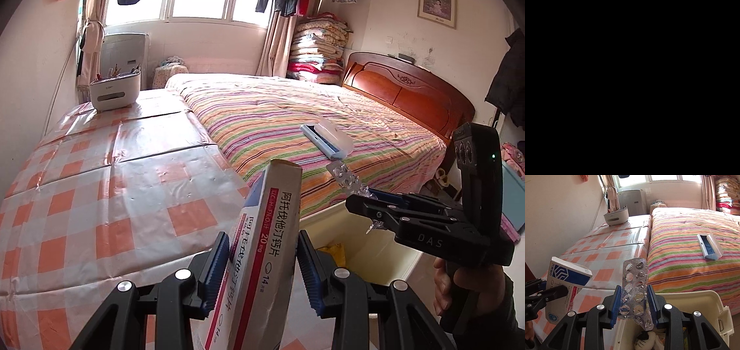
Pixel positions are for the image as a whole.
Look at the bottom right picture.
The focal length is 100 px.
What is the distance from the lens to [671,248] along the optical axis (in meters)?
0.332

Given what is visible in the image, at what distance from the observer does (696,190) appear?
162.3 cm

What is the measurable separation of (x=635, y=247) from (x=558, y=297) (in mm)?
334

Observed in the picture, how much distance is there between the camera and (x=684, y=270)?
242 millimetres

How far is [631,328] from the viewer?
7.25 inches

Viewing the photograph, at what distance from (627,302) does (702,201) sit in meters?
2.911

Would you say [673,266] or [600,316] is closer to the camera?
[600,316]

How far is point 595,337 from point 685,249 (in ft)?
1.146

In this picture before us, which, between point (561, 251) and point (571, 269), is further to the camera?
point (561, 251)

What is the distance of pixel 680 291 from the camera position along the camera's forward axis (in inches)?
9.04

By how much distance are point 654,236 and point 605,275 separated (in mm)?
331

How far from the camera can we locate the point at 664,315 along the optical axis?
6.9 cm

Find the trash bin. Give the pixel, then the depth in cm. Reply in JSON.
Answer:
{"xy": [705, 295], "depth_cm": 16.5}

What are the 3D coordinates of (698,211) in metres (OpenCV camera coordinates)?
(0.769, -0.597, 0.839)

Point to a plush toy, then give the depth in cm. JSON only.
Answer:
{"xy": [646, 340], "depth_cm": 19.1}

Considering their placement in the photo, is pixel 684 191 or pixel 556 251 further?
pixel 684 191

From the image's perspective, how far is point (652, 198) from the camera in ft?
6.926

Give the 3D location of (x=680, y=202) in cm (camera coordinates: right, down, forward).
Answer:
(124.1, -154.6, 198.3)

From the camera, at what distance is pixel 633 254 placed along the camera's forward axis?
0.359 m
